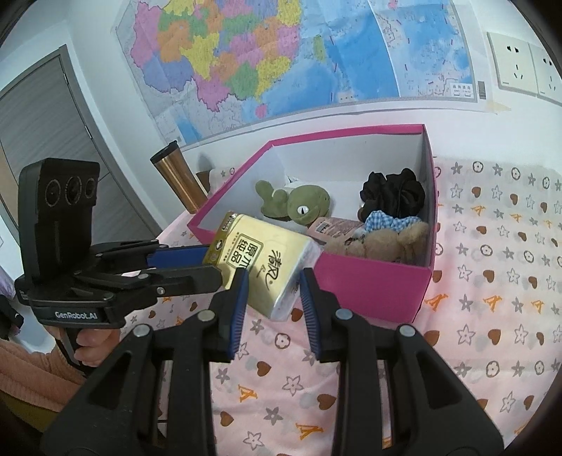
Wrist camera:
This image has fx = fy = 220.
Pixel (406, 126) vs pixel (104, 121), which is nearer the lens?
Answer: Pixel (406, 126).
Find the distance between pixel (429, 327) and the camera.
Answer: 155 millimetres.
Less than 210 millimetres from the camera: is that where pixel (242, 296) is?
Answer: Yes.
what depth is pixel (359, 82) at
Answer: 268 millimetres.
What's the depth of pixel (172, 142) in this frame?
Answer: 501 millimetres.
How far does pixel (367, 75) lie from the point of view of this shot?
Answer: 252 millimetres.
